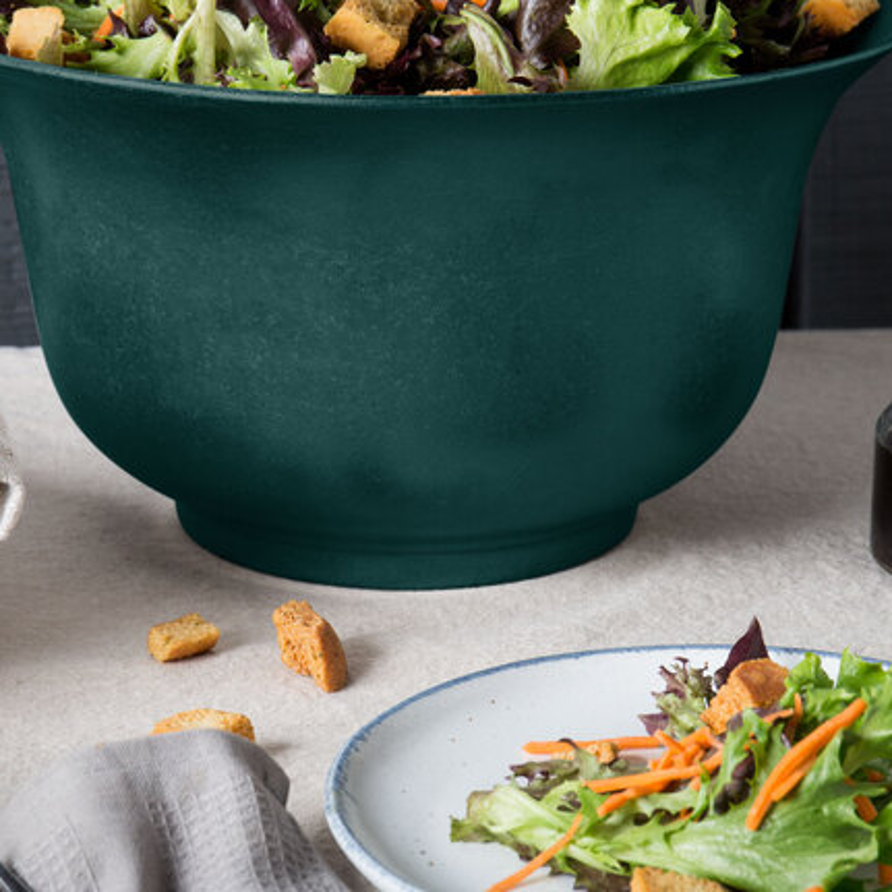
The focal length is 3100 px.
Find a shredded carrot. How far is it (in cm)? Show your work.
Position in the image: (799, 760)
Endpoints: (748, 826), (859, 698)
Apparent size = sqrt((859 - 748)**2 + (826 - 698)**2) = 169 px
Real size ~ 3.7 cm
Distance = focal length * real size / apparent size = 3100 * 3.7 / 169 = 67.9 cm
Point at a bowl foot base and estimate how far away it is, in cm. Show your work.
Position in the image: (402, 555)
Endpoints: (183, 526), (617, 543)
Apparent size = sqrt((617 - 183)**2 + (543 - 526)**2) = 434 px
Real size ~ 12.1 cm
Distance = focal length * real size / apparent size = 3100 * 12.1 / 434 = 86.4 cm
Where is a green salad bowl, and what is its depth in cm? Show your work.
Position in the image: (400, 290)
Endpoints: (27, 265), (781, 307)
Apparent size = sqrt((781 - 27)**2 + (307 - 265)**2) = 755 px
Real size ~ 19.9 cm
Distance = focal length * real size / apparent size = 3100 * 19.9 / 755 = 81.7 cm
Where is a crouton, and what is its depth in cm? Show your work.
Position in the image: (207, 723)
Endpoints: (156, 725), (253, 725)
Apparent size = 253 - 156 = 97 px
Real size ~ 2.4 cm
Distance = focal length * real size / apparent size = 3100 * 2.4 / 97 = 76.7 cm
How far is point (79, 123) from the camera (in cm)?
80.9
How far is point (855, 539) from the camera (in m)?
0.895
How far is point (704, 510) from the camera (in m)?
0.920
